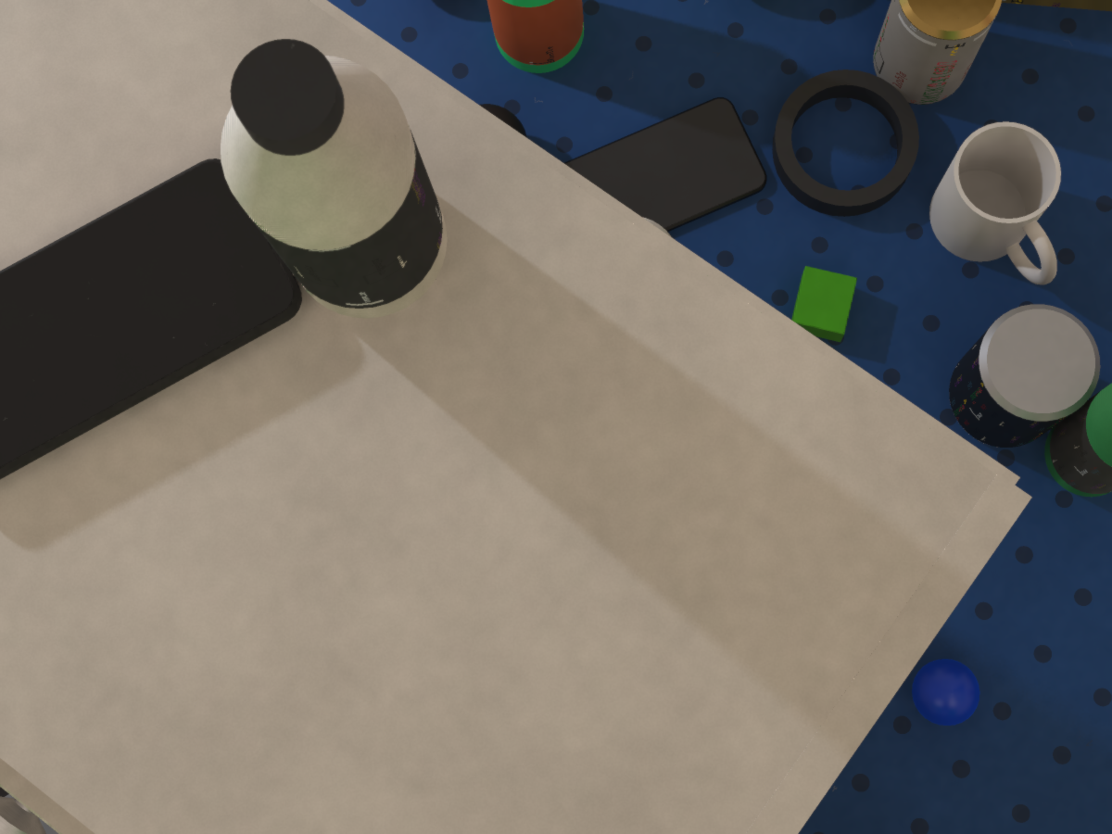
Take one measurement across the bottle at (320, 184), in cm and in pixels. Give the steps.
True span ≈ 5.6 cm
Endpoints: (260, 229), (407, 121)
Span in pixels = sqrt((407 - 260)^2 + (229 - 121)^2) = 182 px
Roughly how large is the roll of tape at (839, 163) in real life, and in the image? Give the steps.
True span ≈ 10.3 cm
Endpoints: (827, 214), (863, 71)
Span in pixels = sqrt((863 - 827)^2 + (214 - 71)^2) = 147 px
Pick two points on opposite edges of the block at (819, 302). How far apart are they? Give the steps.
True span ≈ 3.5 cm
Endpoints: (797, 297), (848, 310)
Span in pixels = sqrt((848 - 797)^2 + (310 - 297)^2) = 53 px
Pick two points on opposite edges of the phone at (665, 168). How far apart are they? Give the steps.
True span ≈ 7.5 cm
Endpoints: (648, 127), (688, 223)
Span in pixels = sqrt((688 - 648)^2 + (223 - 127)^2) = 104 px
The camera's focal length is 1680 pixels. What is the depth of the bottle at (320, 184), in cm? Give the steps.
Distance = focal length * true span / span in pixels = 1680 * 5.6 / 182 = 51.7 cm
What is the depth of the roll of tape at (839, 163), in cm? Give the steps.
Distance = focal length * true span / span in pixels = 1680 * 10.3 / 147 = 117.7 cm
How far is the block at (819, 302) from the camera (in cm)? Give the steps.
Distance = focal length * true span / span in pixels = 1680 * 3.5 / 53 = 110.9 cm
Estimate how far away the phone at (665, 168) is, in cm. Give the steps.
Distance = focal length * true span / span in pixels = 1680 * 7.5 / 104 = 121.2 cm
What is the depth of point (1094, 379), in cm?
103.2
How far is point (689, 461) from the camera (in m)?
0.599
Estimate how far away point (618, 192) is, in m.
1.172
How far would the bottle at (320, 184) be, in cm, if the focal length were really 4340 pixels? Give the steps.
Distance = focal length * true span / span in pixels = 4340 * 5.6 / 182 = 133.5 cm
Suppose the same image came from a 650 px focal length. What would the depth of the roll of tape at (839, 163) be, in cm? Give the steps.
Distance = focal length * true span / span in pixels = 650 * 10.3 / 147 = 45.5 cm
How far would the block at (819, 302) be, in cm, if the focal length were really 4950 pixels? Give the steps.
Distance = focal length * true span / span in pixels = 4950 * 3.5 / 53 = 326.9 cm
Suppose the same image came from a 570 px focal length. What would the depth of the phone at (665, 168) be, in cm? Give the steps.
Distance = focal length * true span / span in pixels = 570 * 7.5 / 104 = 41.1 cm
